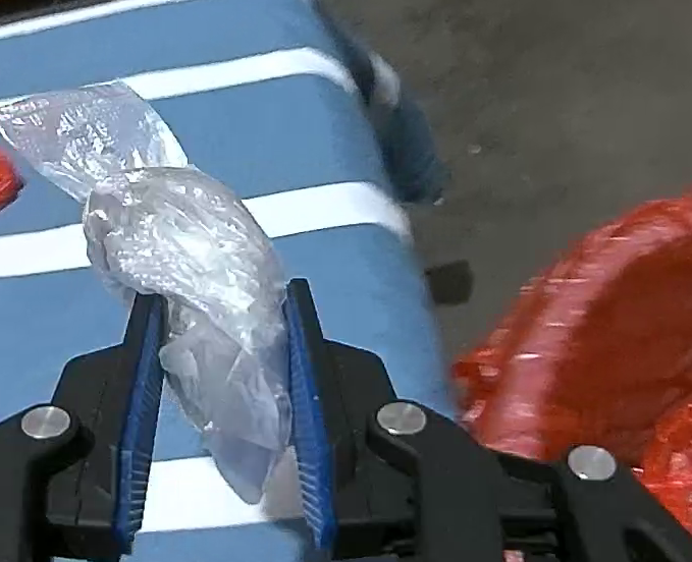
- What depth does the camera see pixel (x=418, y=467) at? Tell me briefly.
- The photo places pixel (x=418, y=467) at a depth of 7.7 cm.
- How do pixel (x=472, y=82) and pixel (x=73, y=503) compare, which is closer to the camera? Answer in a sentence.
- Between pixel (x=73, y=503) and pixel (x=472, y=82), the nearer to the camera turns out to be pixel (x=73, y=503).
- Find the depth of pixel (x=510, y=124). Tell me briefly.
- By my estimate, pixel (x=510, y=124) is 111.6 cm from the camera.
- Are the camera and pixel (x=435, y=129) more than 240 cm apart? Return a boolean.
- false
